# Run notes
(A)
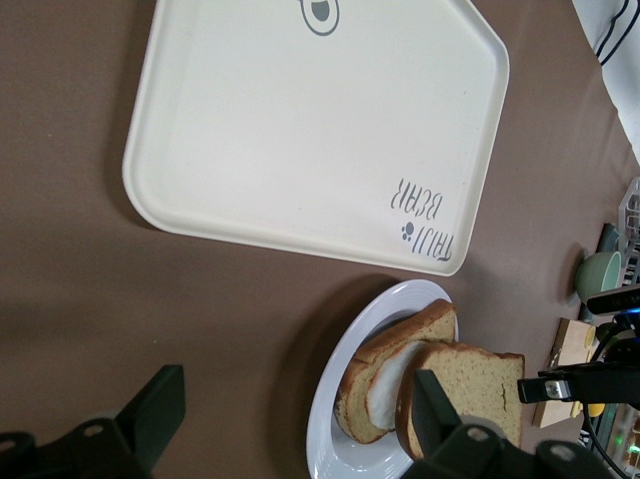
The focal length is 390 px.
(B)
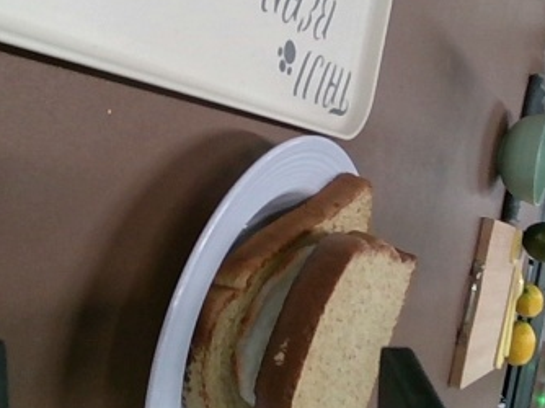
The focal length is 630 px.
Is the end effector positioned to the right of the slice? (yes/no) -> no
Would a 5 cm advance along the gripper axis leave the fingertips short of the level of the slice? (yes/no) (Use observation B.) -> yes
